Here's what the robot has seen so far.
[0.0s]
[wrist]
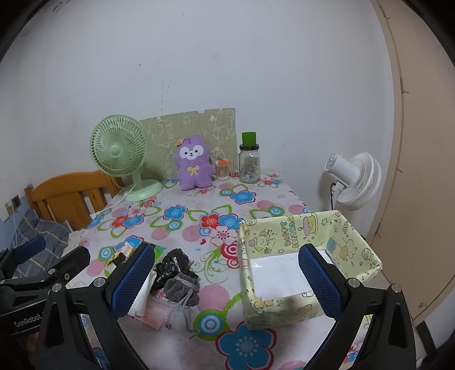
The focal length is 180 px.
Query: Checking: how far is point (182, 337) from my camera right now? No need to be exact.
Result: Seen from the camera, point (182, 337) lies at a depth of 195 mm.
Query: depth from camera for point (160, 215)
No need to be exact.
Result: The distance between the camera and point (160, 215) comes out to 510 mm.
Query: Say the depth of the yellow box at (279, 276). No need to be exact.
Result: The camera is separated from the yellow box at (279, 276) by 282 mm.
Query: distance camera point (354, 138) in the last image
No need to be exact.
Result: The scene depth at point (354, 138) in the last image is 747 mm.
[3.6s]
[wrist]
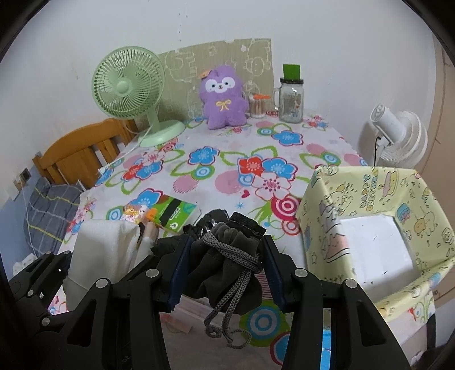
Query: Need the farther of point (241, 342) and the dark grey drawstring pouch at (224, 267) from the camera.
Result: Looking at point (241, 342) and the dark grey drawstring pouch at (224, 267), the one further back is point (241, 342).
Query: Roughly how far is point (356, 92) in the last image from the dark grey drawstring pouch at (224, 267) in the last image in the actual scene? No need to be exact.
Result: Measured point to point, point (356, 92) in the last image and the dark grey drawstring pouch at (224, 267) in the last image are 823 mm apart.
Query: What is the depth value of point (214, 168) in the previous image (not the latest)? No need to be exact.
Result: From where the picture was taken, point (214, 168) in the previous image (not the latest) is about 752 mm away.
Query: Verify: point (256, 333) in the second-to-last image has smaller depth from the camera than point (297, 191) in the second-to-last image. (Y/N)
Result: Y
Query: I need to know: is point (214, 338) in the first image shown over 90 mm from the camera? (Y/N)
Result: Y
